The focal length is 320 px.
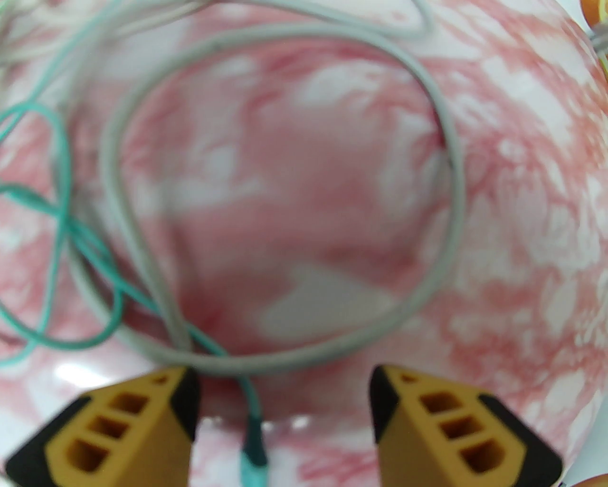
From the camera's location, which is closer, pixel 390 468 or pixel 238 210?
pixel 390 468

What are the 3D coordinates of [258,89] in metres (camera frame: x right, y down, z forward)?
(-0.010, -0.055, 0.115)

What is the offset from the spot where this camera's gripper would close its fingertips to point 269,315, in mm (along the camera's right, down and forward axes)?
(-8, -19, 20)

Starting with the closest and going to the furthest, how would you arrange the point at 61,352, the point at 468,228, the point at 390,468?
the point at 390,468 < the point at 61,352 < the point at 468,228

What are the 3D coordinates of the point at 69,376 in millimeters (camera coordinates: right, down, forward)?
(-89, 60, 95)

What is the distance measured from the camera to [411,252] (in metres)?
0.120

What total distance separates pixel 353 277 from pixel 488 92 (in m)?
0.130

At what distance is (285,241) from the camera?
0.113m

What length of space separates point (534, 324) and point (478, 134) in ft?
0.368

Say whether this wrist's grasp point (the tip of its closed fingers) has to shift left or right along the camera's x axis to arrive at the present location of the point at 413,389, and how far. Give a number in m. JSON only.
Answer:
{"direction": "right", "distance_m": 0.031}

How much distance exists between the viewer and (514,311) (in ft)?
0.419

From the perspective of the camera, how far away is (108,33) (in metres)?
0.107

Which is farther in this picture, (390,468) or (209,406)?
(209,406)

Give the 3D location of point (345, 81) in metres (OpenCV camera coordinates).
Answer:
(0.025, -0.063, 0.121)

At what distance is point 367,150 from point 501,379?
14.2 cm

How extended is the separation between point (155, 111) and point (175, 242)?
52mm

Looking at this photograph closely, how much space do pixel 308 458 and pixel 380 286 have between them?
0.265ft

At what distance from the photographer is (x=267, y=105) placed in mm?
115

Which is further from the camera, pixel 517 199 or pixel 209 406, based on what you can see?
pixel 517 199

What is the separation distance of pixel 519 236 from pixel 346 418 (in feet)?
0.407

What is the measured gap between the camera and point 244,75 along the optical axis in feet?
0.376

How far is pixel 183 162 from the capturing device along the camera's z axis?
10.9 centimetres

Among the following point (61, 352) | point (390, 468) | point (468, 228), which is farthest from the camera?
point (468, 228)

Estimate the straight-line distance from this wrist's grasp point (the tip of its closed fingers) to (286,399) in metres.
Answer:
0.024

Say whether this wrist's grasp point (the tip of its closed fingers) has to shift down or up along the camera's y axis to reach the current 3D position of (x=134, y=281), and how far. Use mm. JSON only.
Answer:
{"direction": "up", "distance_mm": 31}

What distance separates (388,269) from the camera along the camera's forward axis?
11.8 cm

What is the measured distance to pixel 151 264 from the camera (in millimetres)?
105
